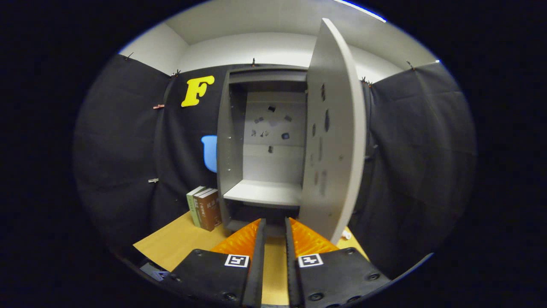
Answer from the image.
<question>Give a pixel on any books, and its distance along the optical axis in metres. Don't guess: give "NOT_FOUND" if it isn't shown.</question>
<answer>(205, 208), 0.591 m</answer>
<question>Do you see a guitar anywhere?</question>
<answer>No</answer>
